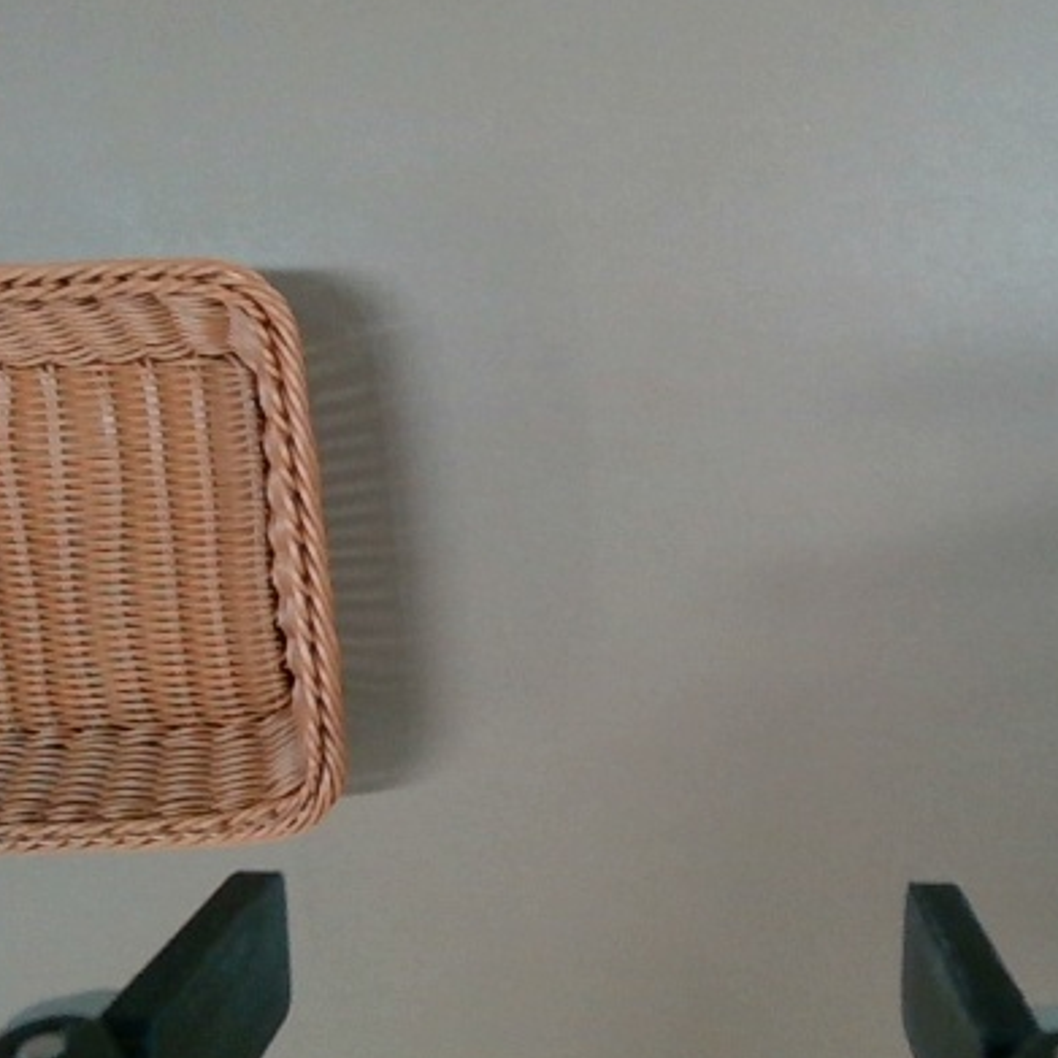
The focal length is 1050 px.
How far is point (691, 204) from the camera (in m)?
0.48
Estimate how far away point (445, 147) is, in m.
0.47
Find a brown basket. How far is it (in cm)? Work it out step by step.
Location: (304, 561)
Edge pixels: (47, 267), (68, 846)
Span in pixels = sqrt((68 - 47)^2 + (846 - 267)^2) = 579 px
Physical span: about 24.4 cm
Depth = focal length * physical span / span in pixels = 1050 * 24.4 / 579 = 44.2 cm
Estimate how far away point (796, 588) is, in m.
0.51
